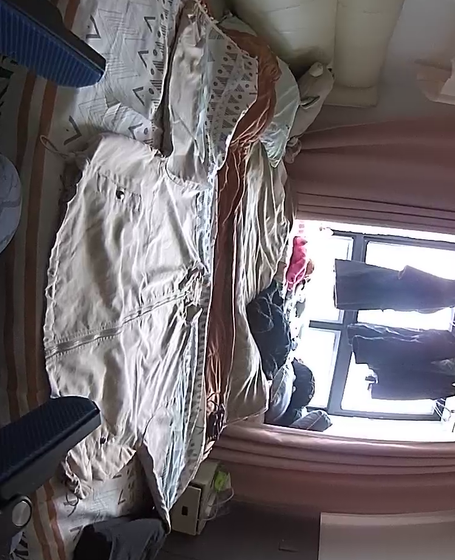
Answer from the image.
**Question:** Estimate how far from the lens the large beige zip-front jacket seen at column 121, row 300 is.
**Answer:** 24.9 in.

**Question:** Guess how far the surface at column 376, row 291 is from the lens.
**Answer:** 94.0 in.

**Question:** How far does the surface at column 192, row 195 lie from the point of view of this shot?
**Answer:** 40.0 in.

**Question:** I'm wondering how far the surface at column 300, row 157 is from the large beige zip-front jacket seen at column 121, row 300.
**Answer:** 64.1 in.

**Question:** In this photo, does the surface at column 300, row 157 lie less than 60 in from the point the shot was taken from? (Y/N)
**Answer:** N.

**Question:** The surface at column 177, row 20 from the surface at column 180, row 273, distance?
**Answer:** 25.3 in.

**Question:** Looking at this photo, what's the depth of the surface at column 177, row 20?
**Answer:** 27.9 in.

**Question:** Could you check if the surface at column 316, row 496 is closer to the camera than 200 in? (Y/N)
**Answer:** Y.

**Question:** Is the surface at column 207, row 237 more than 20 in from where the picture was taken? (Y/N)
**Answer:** Y.

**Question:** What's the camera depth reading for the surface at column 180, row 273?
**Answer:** 39.2 in.

